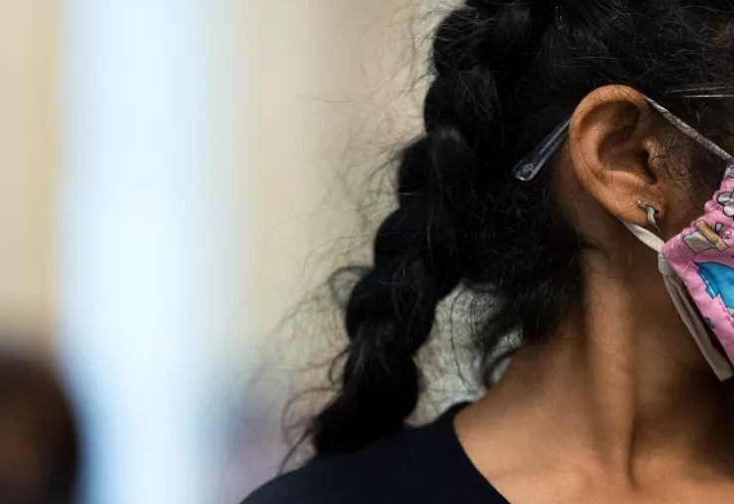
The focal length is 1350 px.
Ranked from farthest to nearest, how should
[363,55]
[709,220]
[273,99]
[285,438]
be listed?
[273,99] → [363,55] → [285,438] → [709,220]

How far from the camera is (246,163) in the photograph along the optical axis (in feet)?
13.8

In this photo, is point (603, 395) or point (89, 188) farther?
point (89, 188)

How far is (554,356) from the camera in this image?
4.28 ft

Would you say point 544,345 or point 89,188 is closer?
point 544,345

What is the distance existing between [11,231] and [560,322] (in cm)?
227

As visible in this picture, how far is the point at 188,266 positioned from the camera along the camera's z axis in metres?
4.02

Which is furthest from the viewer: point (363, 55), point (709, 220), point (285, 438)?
point (363, 55)

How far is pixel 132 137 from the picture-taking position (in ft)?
12.5

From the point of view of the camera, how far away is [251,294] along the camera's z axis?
4.19 m

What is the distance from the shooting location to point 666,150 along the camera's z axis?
1.22 m

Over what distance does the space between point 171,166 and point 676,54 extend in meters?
2.86

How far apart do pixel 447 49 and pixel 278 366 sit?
815mm

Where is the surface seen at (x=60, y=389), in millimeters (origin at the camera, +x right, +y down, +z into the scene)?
(-638, 285, 2888)

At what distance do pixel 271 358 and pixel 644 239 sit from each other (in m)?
0.88

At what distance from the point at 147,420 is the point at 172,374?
0.18m

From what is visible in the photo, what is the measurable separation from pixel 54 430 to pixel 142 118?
131cm

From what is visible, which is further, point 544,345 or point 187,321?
point 187,321

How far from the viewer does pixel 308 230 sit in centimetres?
430

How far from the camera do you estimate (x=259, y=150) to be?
426cm

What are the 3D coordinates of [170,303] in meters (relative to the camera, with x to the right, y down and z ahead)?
(-0.56, 0.15, 3.93)

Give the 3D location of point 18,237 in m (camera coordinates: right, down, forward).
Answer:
(-0.84, -0.04, 3.34)

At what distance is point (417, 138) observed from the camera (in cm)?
139
